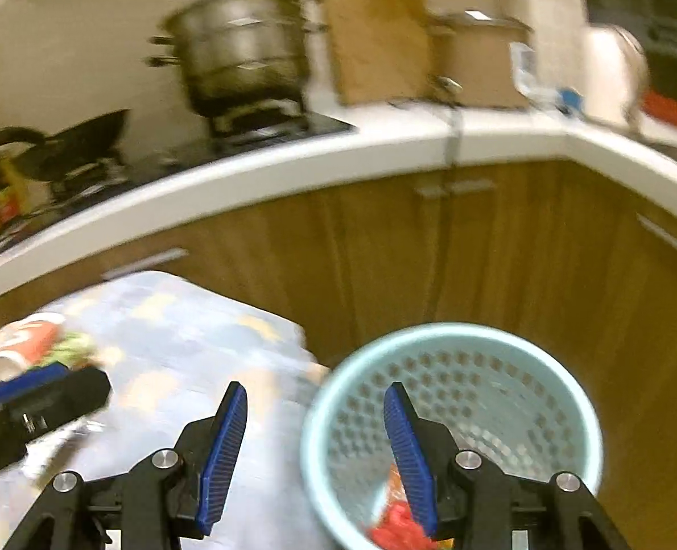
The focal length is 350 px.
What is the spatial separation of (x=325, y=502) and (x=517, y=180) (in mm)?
568

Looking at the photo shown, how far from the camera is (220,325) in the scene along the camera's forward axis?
0.331 meters

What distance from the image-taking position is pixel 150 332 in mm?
334

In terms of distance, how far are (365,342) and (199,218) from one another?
37.5cm

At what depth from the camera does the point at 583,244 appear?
1.798 ft

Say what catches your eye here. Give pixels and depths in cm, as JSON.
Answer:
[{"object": "dark pan", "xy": [79, 137], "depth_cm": 49.9}, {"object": "steel pot", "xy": [241, 53], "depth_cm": 52.8}]

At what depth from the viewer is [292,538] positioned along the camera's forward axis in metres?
0.186

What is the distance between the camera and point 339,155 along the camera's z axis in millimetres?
452

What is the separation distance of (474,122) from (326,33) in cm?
55.2

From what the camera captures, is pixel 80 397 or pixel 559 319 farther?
pixel 559 319

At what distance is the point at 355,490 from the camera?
34.6 cm

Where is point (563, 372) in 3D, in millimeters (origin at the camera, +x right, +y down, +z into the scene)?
(226, 90, 287)

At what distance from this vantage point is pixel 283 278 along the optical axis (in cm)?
54.4

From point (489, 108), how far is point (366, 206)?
445mm

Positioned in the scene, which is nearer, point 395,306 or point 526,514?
point 526,514

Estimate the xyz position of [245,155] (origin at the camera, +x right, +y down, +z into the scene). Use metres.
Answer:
(-0.137, -0.183, 0.495)

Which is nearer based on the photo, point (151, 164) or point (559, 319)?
point (151, 164)

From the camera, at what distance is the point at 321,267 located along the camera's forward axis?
55.0 cm
